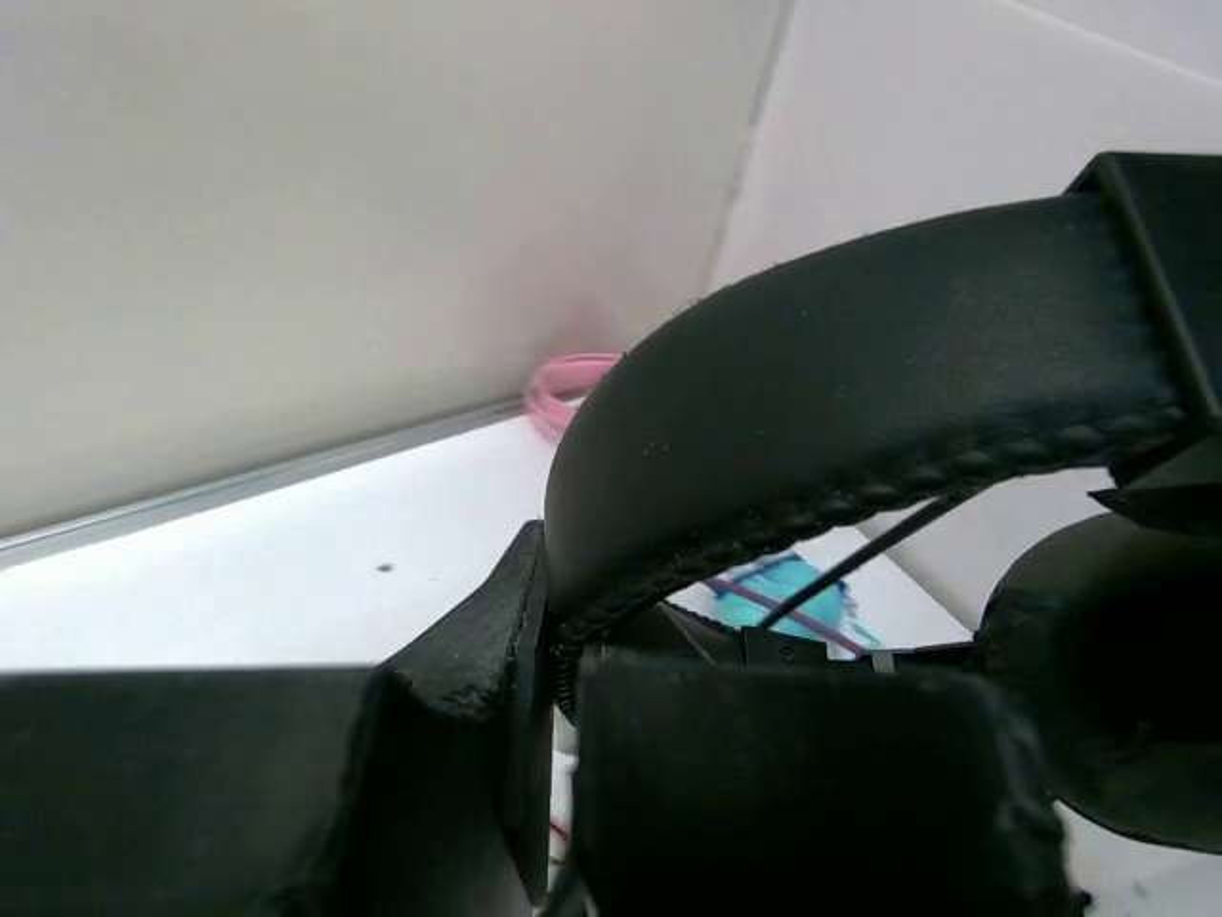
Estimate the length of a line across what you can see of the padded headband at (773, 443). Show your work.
Real size ≈ 6.7 cm
Endpoints: (547, 547), (1138, 278)
Size in pixels = √((1138 − 547)² + (547 − 278)²) = 649 px
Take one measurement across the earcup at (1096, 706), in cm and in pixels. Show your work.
Real size ≈ 6.6 cm
Endpoints: (1096, 518), (1096, 822)
Size in pixels = 822 − 518 = 304 px
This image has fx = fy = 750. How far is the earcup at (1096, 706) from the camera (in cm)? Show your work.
Distance = focal length × real size ÷ size in pixels = 750 × 6.6 ÷ 304 = 16.3 cm
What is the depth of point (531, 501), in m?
0.849
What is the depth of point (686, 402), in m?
0.078
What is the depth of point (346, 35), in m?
0.581
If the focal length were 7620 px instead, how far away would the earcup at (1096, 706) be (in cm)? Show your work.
Distance = focal length × real size ÷ size in pixels = 7620 × 6.6 ÷ 304 = 165.4 cm
